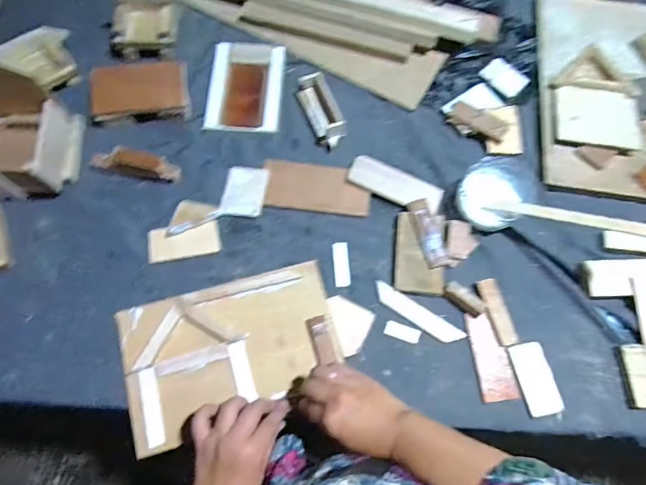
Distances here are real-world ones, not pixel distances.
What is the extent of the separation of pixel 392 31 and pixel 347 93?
0.136 metres

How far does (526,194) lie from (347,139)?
257mm

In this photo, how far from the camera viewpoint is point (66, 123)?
0.568m

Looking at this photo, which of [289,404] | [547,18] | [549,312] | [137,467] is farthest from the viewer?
[137,467]

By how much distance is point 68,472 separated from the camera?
1.164 meters

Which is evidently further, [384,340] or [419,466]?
[384,340]

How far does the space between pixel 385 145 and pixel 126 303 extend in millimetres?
418

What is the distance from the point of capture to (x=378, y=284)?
536 millimetres

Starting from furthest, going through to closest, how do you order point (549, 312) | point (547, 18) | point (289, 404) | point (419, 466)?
point (547, 18) → point (549, 312) → point (289, 404) → point (419, 466)

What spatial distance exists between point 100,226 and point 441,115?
0.512 m

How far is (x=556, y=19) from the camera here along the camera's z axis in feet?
2.236

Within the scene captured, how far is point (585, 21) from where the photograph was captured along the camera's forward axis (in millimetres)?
681

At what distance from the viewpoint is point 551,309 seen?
0.537 meters

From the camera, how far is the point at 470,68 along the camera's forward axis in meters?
0.649

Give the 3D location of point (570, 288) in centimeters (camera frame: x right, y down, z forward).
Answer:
(32.3, 6.1, 54.2)

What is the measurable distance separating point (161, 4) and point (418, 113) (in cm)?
42.1

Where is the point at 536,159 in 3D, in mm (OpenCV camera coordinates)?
(311, -121, 605)

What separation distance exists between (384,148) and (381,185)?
0.072 metres

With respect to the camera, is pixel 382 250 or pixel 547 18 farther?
pixel 547 18

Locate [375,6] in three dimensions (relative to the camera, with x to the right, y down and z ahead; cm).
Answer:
(8.6, -38.0, 66.9)

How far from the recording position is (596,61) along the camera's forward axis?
65.3cm

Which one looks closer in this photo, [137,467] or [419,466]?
[419,466]

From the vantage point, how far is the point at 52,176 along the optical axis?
0.533 m
